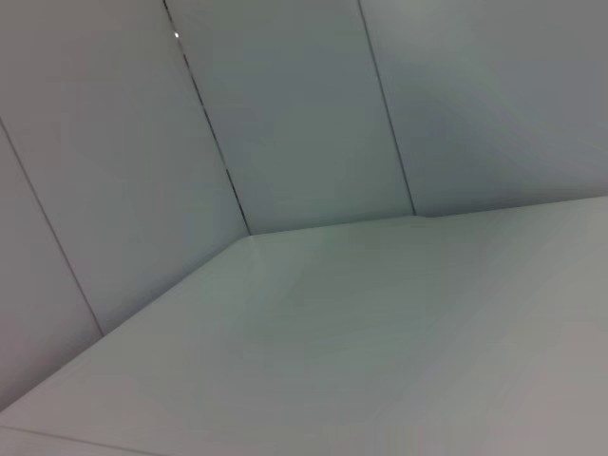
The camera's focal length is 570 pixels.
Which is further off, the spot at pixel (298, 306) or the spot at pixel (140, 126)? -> spot at pixel (140, 126)
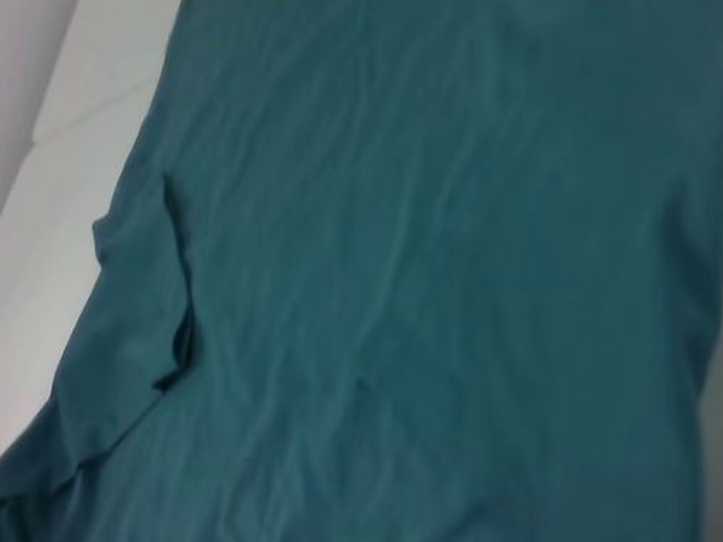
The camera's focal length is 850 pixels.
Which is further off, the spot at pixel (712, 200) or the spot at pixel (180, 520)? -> spot at pixel (180, 520)
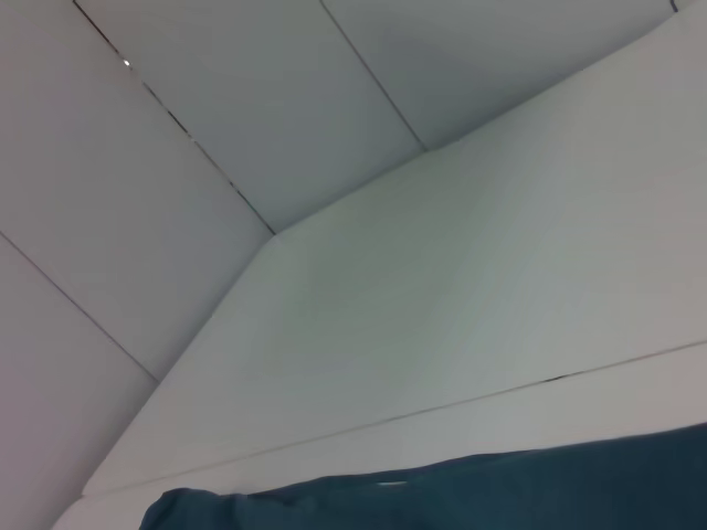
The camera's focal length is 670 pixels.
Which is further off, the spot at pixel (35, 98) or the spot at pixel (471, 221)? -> spot at pixel (35, 98)
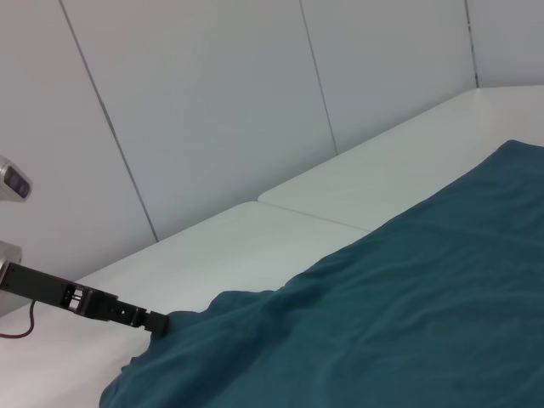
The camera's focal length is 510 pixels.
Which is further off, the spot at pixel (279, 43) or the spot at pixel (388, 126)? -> spot at pixel (388, 126)
